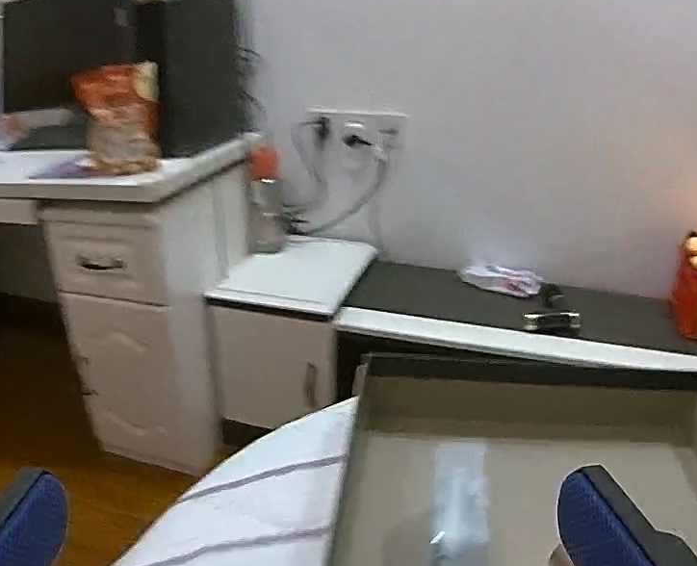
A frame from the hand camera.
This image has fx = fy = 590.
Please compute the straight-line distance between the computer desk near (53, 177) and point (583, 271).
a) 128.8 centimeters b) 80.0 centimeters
a) 128.8 centimeters

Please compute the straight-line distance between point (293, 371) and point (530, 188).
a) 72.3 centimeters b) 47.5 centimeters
a) 72.3 centimeters

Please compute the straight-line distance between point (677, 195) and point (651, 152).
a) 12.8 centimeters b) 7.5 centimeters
a) 12.8 centimeters

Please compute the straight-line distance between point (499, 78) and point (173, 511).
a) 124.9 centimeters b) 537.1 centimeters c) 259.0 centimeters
a) 124.9 centimeters

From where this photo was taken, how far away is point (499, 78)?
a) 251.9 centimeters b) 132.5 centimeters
b) 132.5 centimeters

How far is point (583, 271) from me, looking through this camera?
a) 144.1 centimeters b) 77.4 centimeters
a) 144.1 centimeters

